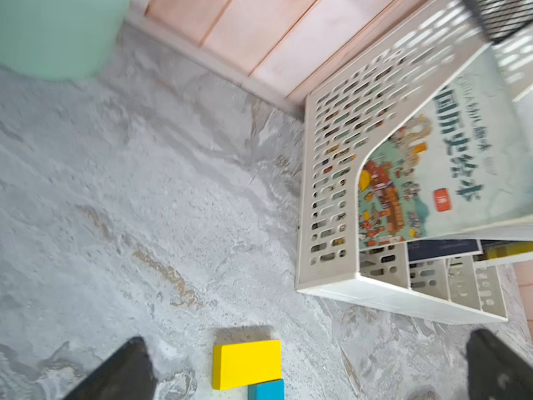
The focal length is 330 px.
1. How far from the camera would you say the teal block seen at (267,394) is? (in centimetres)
That's 28.0 cm.
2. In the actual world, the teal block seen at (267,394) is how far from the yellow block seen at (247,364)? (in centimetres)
Somewhere around 3.1 cm.
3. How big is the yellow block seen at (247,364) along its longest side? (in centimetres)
It's 6.1 cm long.
